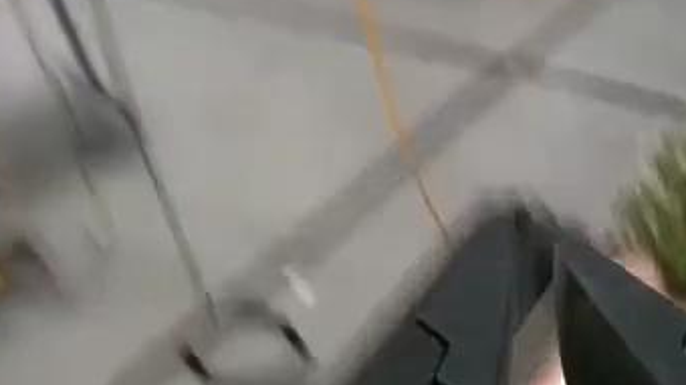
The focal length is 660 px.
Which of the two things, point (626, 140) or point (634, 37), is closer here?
point (626, 140)

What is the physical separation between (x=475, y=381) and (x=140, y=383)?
189.0 centimetres

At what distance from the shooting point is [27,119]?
9.140 ft

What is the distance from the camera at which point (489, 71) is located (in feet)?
8.993

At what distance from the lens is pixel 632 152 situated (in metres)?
2.161

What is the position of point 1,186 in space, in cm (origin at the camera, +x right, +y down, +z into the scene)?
(-121.4, -3.1, 263.8)

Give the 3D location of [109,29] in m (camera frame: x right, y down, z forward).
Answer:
(-1.184, -0.856, 3.614)

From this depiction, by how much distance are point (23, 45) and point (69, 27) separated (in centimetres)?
45.5

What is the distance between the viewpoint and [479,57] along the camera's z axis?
111.62 inches

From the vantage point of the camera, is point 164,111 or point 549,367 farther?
point 164,111

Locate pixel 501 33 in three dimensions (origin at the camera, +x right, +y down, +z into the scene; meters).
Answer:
(0.742, -0.748, 2.957)

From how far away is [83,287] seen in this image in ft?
6.998

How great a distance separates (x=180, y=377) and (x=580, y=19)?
2.316 metres

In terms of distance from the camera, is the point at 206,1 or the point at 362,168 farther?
the point at 206,1

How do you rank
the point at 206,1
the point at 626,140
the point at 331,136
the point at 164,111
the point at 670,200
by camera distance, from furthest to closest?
the point at 206,1
the point at 164,111
the point at 331,136
the point at 626,140
the point at 670,200

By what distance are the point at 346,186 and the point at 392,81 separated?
2.335ft

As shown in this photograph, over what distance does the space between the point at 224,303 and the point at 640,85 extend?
1752 millimetres

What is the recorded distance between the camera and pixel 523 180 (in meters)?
2.144

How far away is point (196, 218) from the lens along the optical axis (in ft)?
7.522

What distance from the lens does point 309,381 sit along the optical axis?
66.91 inches

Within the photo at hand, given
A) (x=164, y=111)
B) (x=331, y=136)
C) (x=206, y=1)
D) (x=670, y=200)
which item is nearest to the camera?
(x=670, y=200)

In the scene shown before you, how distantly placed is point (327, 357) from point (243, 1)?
2.488m

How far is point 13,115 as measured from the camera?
2.821 meters
